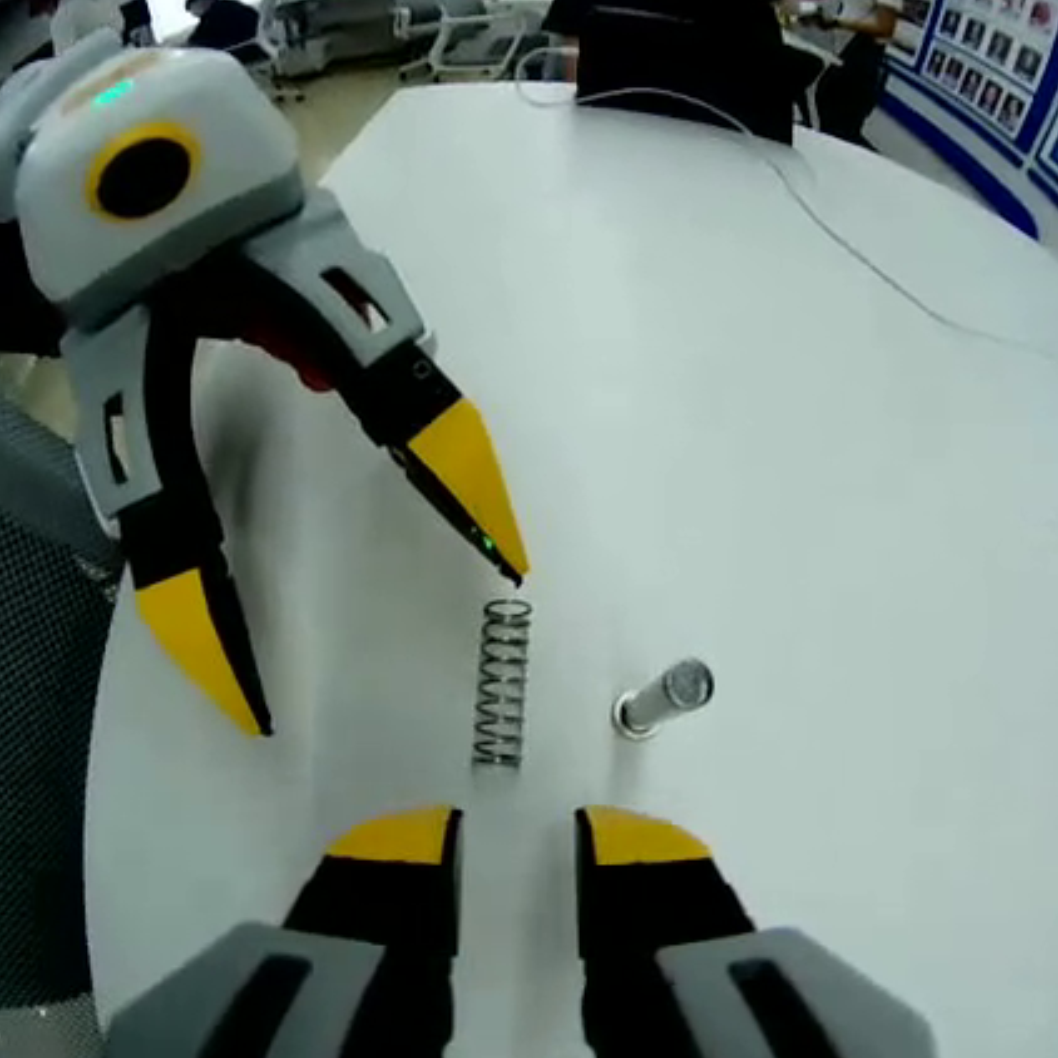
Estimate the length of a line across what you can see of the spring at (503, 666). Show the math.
Physical size ≈ 5.4 cm
Edge pixels: (496, 762), (508, 600)
Size in pixels = √((508 - 496)² + (762 - 600)²) = 162 px
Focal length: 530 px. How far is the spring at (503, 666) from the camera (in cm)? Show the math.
Depth = focal length × physical size / size in pixels = 530 × 5.4 / 162 = 17.7 cm
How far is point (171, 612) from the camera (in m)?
0.112
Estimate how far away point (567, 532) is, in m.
0.190
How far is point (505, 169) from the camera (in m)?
0.304
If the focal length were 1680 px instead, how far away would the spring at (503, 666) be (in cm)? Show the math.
Depth = focal length × physical size / size in pixels = 1680 × 5.4 / 162 = 56.0 cm
